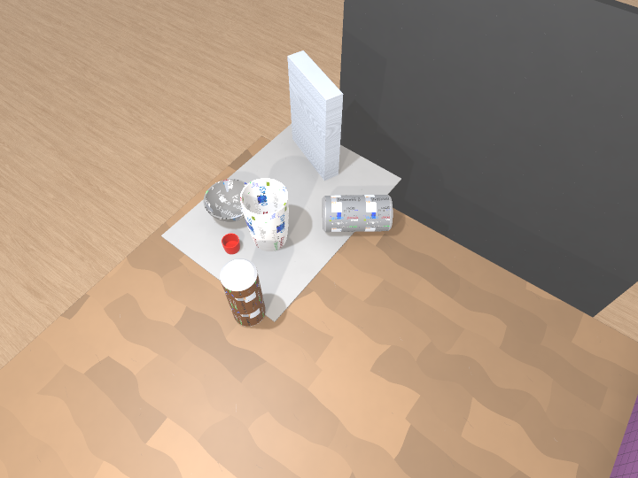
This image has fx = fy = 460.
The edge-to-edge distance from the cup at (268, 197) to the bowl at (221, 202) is 0.009 metres.
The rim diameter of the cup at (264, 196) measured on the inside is 0.072 metres.
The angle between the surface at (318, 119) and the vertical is 0 deg.
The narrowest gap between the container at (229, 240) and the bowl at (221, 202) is 0.021 metres.
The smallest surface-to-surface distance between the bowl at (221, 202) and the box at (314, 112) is 0.145 metres.
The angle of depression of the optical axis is 57 deg.
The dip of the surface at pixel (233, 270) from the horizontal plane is 0 deg.
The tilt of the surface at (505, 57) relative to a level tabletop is 90 deg.
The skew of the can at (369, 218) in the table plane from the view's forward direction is 88 deg.
